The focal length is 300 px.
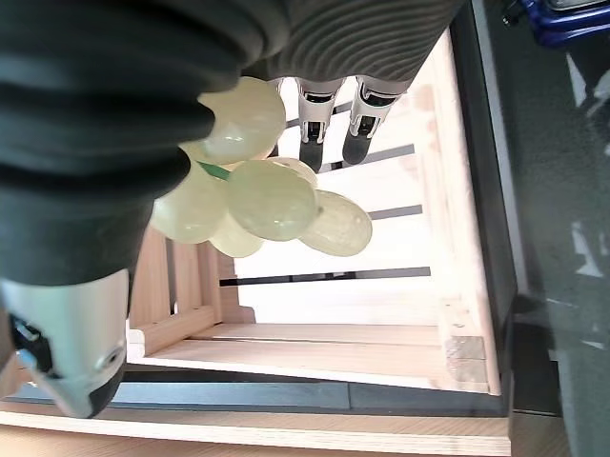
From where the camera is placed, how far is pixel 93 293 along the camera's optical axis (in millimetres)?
63

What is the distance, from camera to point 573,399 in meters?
0.558

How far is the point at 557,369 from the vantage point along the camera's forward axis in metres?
0.570

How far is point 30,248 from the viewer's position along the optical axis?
5.4 cm

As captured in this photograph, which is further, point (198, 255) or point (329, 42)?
point (198, 255)

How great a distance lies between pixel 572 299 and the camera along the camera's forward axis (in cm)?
55.0

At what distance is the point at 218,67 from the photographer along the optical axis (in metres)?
0.060

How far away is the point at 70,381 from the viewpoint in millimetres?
68

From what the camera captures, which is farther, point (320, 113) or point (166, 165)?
point (320, 113)

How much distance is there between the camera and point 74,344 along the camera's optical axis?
0.211 ft

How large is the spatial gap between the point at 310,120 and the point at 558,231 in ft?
2.095

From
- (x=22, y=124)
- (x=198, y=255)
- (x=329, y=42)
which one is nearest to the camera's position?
(x=22, y=124)

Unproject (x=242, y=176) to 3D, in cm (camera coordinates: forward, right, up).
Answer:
(10.5, -1.7, 2.4)

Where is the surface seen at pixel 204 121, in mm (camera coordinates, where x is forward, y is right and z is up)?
(64, -19, 26)

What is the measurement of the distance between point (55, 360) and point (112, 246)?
0.092ft

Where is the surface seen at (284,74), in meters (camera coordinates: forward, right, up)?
(0.093, -0.002, 0.052)

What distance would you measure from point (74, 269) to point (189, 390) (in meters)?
0.318

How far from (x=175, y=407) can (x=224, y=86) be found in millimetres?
356

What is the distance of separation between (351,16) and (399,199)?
1.081 ft

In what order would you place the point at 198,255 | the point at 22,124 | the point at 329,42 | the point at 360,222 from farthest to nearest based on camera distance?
the point at 198,255 > the point at 360,222 > the point at 329,42 > the point at 22,124

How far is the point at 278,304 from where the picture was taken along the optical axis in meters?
0.436

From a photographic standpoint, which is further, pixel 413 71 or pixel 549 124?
pixel 549 124

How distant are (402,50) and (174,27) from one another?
0.205 ft
